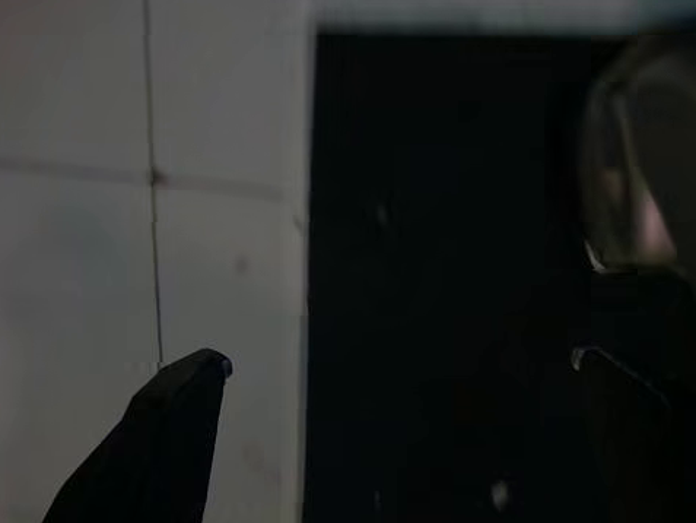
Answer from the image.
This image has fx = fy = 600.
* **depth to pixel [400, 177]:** 0.578 meters.
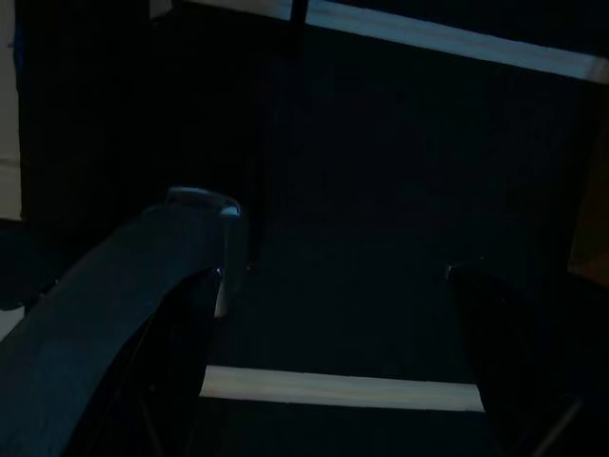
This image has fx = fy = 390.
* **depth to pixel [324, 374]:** 0.390 meters.
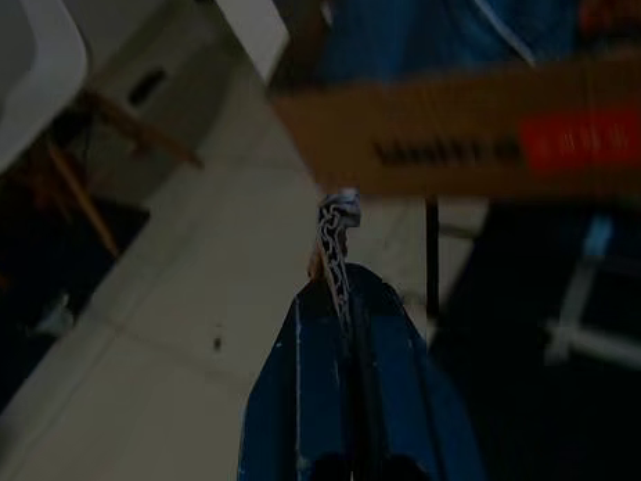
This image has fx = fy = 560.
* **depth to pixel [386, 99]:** 0.431 meters.
